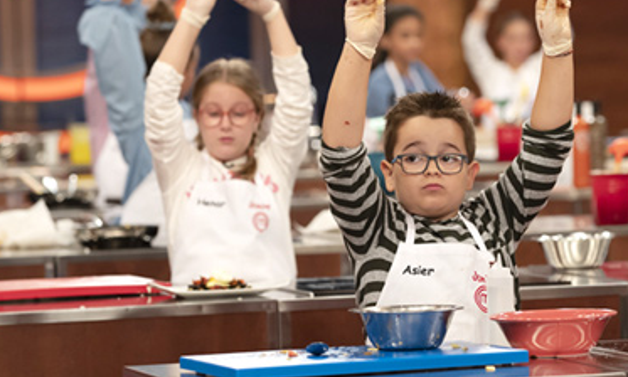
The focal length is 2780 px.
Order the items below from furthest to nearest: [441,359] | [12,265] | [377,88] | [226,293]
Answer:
[377,88] > [12,265] > [226,293] > [441,359]

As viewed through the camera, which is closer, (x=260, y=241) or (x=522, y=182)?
(x=522, y=182)

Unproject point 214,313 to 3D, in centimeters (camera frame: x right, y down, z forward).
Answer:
(-22, 28, 620)

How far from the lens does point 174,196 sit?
7107mm

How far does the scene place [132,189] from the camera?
364 inches

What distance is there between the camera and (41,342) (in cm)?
599

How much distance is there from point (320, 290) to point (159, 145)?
81 cm

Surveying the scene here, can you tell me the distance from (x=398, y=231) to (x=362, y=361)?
3.64 feet

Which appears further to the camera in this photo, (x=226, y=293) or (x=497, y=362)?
(x=226, y=293)

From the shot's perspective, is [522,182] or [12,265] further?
[12,265]

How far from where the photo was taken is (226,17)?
62.8 feet

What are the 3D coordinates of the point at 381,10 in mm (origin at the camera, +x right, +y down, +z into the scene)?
(120, -315, 4944)

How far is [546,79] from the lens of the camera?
5.15 m

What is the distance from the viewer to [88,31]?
354 inches

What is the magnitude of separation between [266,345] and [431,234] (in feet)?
3.63

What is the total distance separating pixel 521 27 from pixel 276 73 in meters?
8.86

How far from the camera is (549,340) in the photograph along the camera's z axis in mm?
4440

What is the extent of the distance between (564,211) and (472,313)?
6188mm

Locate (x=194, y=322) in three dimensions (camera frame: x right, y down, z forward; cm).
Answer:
(-27, 30, 618)

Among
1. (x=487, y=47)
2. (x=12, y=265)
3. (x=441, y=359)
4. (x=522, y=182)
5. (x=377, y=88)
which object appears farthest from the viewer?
(x=487, y=47)

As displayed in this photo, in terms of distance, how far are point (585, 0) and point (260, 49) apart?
8.35ft

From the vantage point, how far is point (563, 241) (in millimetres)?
6765

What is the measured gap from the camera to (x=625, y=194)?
352 inches
